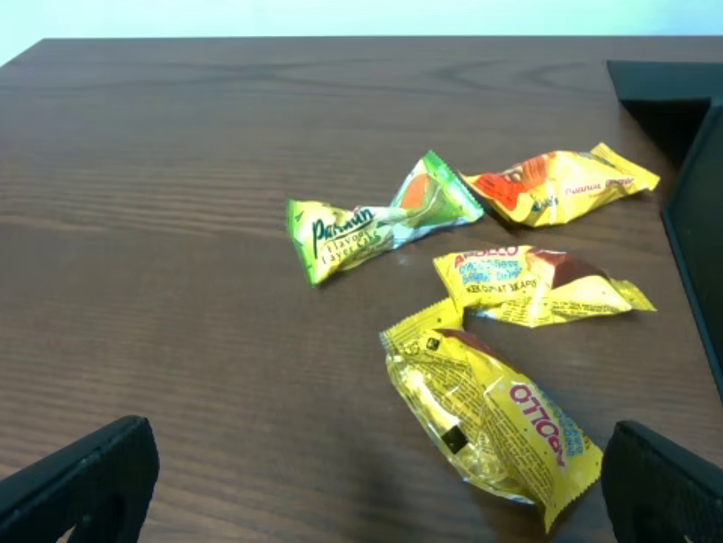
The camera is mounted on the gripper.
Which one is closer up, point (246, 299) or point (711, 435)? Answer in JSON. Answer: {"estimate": "point (711, 435)"}
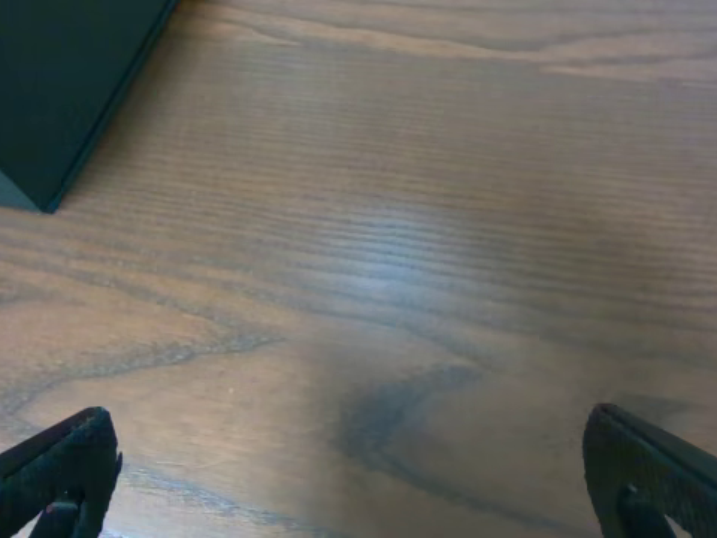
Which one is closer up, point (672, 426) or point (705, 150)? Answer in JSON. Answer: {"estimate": "point (672, 426)"}
